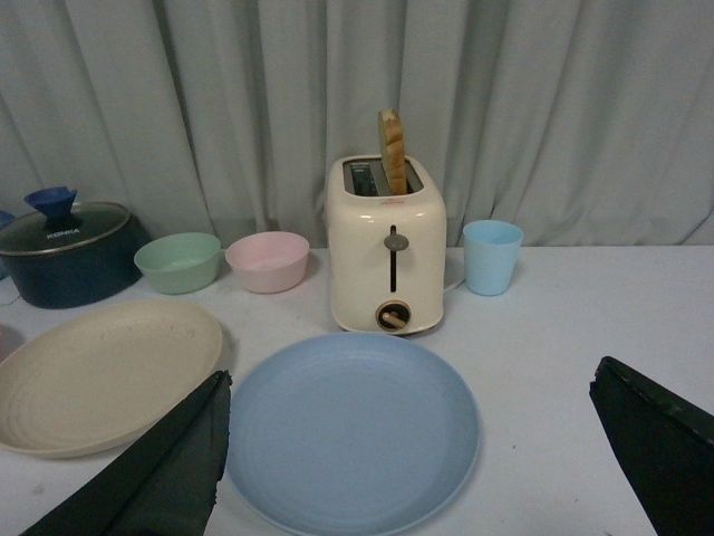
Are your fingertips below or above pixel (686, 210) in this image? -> below
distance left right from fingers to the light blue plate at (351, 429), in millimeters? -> 14 mm to the left
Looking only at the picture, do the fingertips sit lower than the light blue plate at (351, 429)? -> no
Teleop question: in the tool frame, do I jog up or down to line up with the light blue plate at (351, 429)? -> down
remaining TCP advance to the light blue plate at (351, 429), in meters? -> 0.204 m
